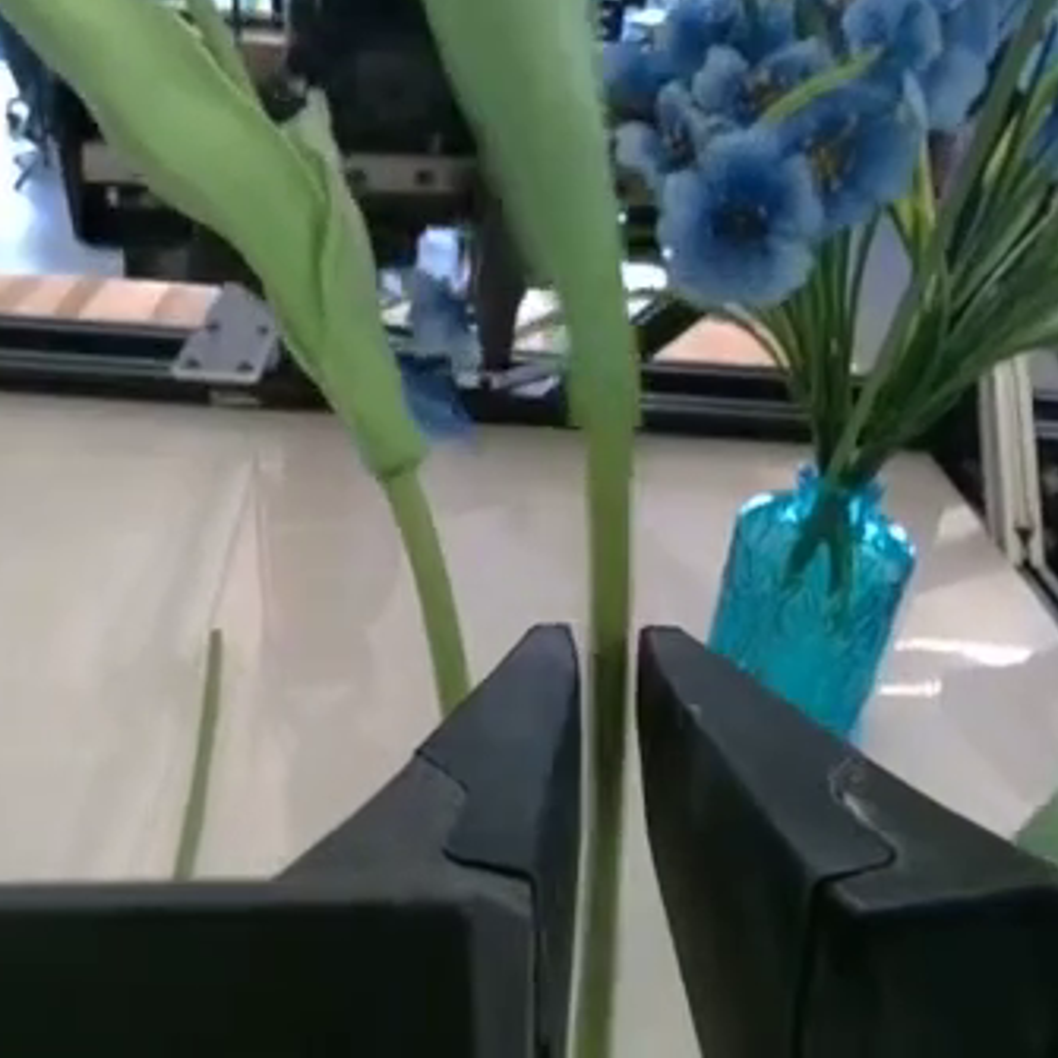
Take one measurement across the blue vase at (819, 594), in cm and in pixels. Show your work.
Actual span ≈ 6.3 cm
Endpoints: (728, 564), (895, 620)
Span in the image = √((895 - 728)² + (620 - 564)²) = 176 px
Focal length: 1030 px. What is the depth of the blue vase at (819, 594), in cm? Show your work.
Depth = focal length × actual span / span in the image = 1030 × 6.3 / 176 = 36.9 cm
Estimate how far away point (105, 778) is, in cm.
34.8
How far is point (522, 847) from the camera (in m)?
0.062
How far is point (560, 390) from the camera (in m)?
0.584
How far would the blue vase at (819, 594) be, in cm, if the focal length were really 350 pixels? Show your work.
Depth = focal length × actual span / span in the image = 350 × 6.3 / 176 = 12.5 cm
